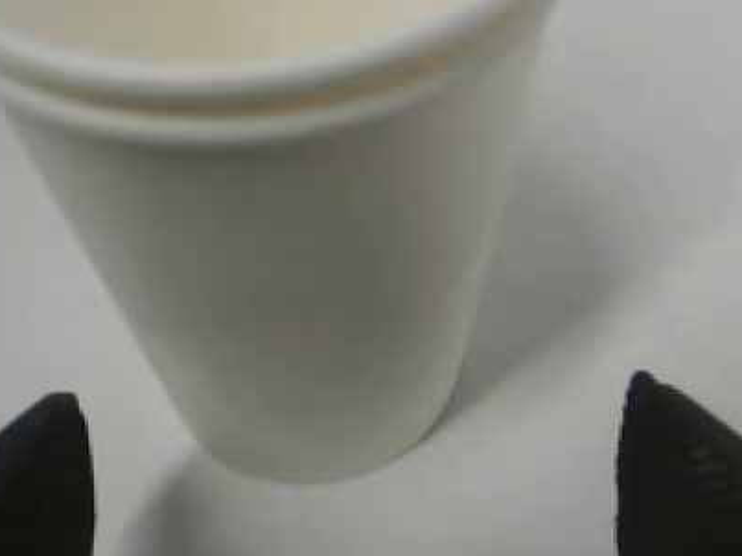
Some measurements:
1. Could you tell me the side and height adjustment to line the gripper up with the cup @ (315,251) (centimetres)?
The horizontal and vertical correction to target the cup @ (315,251) is 0.4 centimeters to the left and 3.5 centimeters up.
